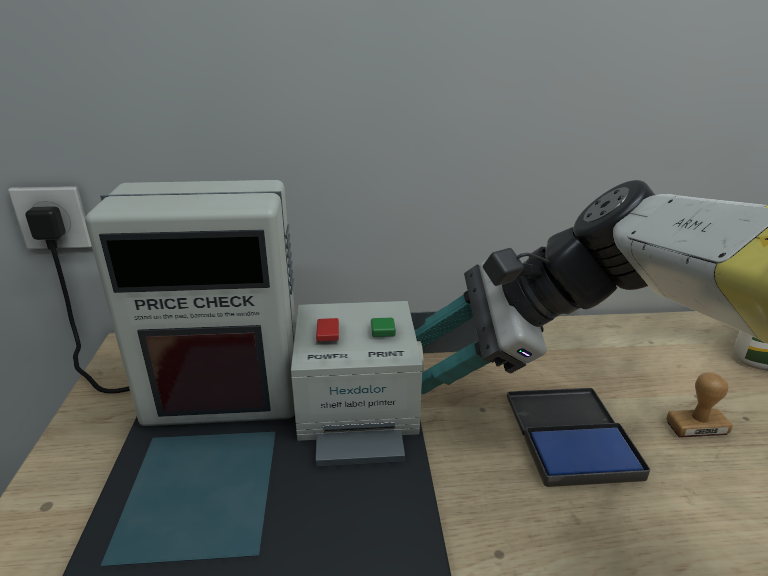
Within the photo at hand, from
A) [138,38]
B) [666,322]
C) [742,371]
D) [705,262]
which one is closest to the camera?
[705,262]

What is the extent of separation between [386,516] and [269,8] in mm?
561

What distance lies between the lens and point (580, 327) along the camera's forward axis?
83.3cm

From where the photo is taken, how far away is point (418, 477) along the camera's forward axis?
21.51 inches

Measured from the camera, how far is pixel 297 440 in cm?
59.0

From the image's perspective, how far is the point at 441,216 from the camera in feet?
2.538

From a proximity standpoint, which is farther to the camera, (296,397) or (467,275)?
(467,275)

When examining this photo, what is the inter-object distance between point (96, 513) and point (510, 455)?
0.413 m

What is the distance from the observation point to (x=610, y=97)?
71.4 centimetres

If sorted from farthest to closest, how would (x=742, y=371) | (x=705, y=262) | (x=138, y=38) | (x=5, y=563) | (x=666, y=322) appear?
(x=666, y=322)
(x=742, y=371)
(x=138, y=38)
(x=5, y=563)
(x=705, y=262)

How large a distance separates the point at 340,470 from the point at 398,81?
461mm

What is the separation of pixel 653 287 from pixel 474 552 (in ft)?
0.914

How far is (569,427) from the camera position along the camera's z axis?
622mm

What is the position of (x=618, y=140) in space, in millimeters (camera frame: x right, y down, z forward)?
(314, -197, 742)

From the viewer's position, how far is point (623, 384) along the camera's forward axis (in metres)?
0.712

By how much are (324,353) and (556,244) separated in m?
0.252

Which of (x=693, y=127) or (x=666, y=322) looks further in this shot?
(x=666, y=322)

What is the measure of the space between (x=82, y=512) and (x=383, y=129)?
0.540 m

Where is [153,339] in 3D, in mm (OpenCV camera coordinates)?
(-228, 51, 549)

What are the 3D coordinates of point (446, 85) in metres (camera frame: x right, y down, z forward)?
(0.078, -0.253, 0.692)

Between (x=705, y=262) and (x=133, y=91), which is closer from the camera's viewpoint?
(x=705, y=262)

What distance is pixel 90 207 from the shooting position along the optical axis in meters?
0.729

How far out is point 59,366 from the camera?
84.1cm
